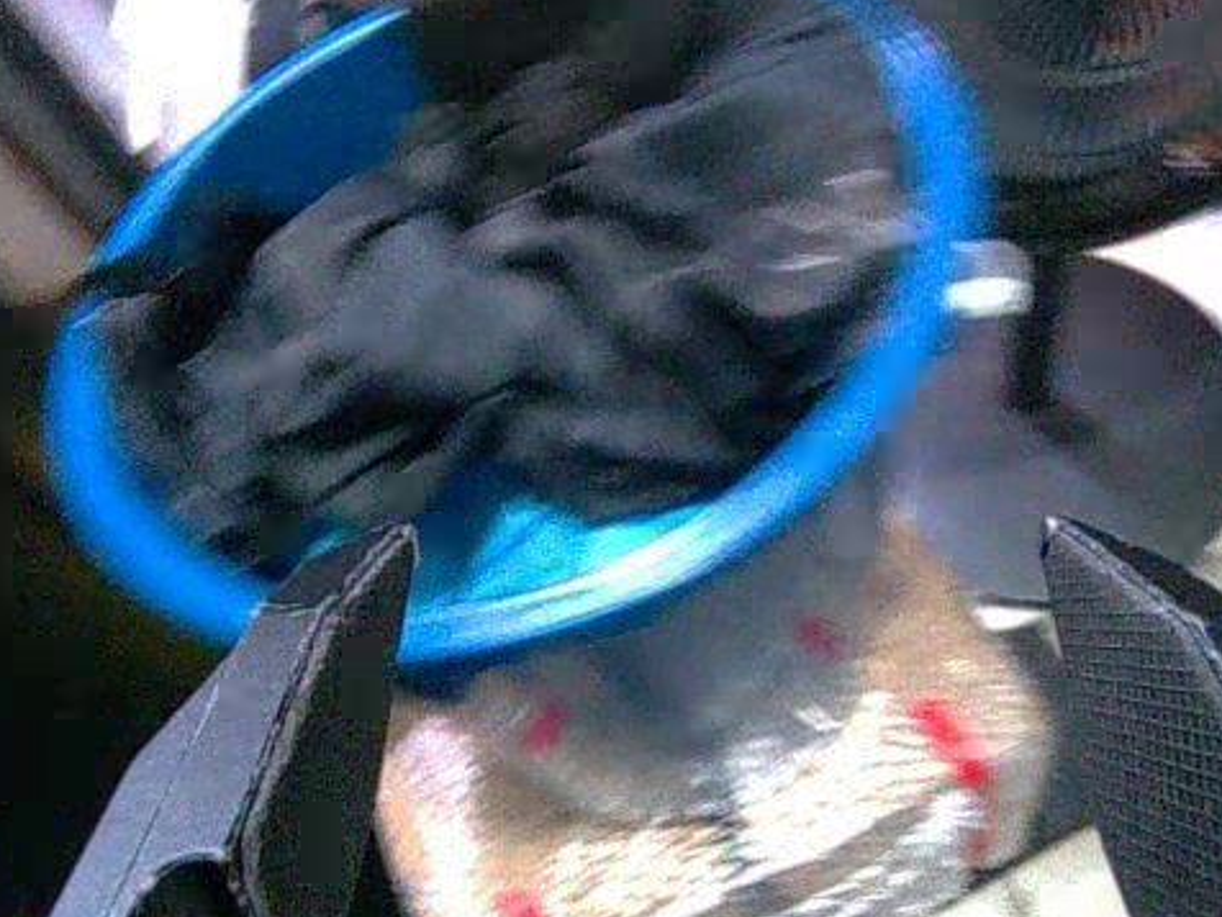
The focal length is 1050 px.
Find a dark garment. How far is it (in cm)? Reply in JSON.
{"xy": [614, 330], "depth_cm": 35.2}
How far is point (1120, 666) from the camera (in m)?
0.097
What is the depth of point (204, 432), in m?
0.374
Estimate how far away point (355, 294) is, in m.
0.364
